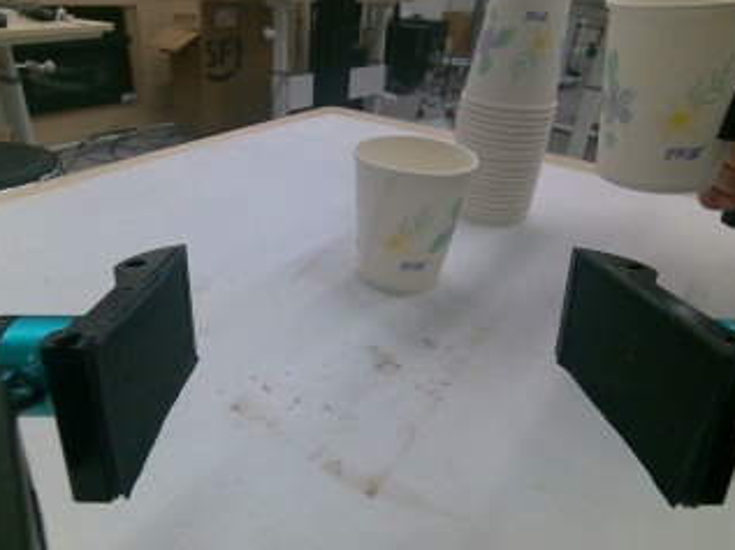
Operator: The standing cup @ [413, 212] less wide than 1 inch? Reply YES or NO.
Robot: NO
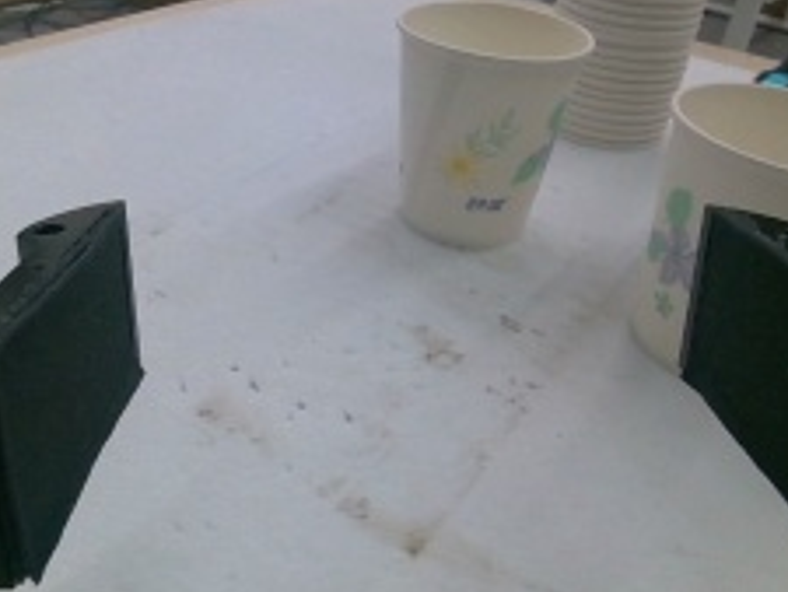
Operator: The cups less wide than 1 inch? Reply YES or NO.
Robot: NO
